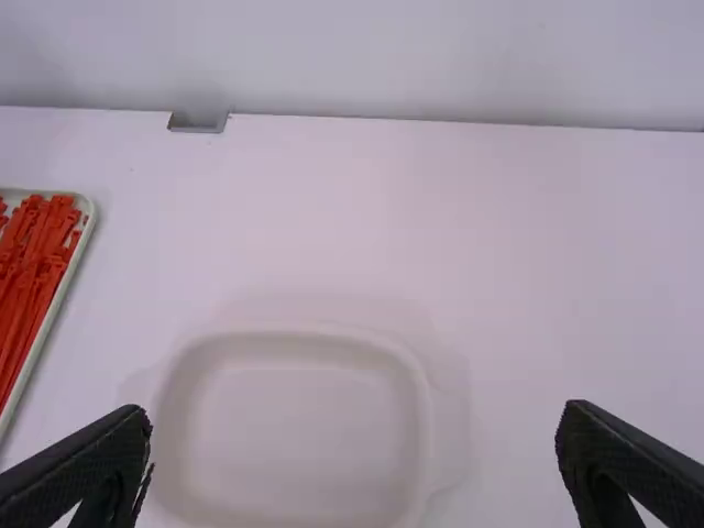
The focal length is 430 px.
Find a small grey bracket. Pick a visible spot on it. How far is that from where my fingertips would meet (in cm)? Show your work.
Where the fingertips would meet: at (356, 427), depth ≈ 9.5 cm
Small grey bracket: at (182, 121), depth ≈ 48.9 cm
Ahead = object depth - fingertip depth = 48.9 - 9.5 = 39.4 cm
Right of the fingertips ≈ -19.6 cm
Down from the fingertips ≈ -20.3 cm
Total distance = √(ahead² + right² + down²) = √(39.4² + (-19.6)² + (-20.3)²) = 48.5 cm
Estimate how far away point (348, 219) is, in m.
0.412
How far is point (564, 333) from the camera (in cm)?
35.2
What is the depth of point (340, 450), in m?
0.310
